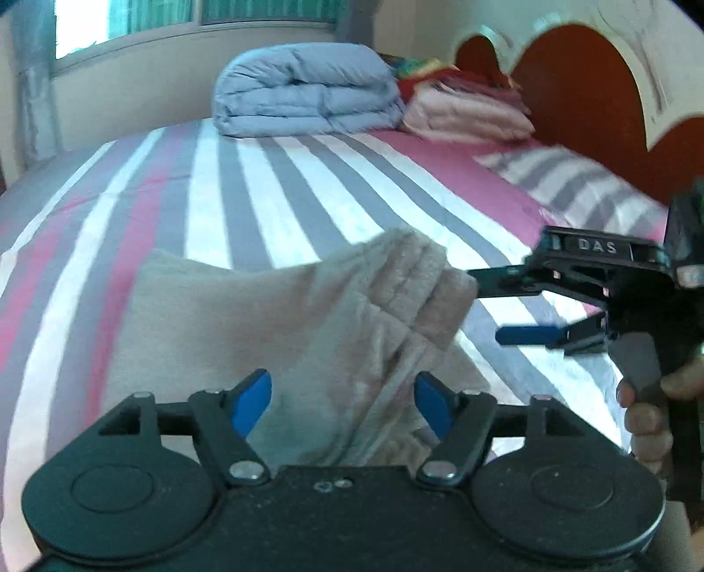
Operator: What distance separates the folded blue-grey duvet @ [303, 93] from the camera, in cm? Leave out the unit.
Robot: 75.9
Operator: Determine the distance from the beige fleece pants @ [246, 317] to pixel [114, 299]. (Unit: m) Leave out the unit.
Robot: 0.182
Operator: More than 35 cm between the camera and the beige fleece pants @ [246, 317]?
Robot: No.
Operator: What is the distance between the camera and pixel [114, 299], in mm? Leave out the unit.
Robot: 282
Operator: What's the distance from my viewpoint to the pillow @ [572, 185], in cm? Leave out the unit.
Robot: 59.5
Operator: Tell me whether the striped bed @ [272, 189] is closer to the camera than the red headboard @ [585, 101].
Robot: Yes.
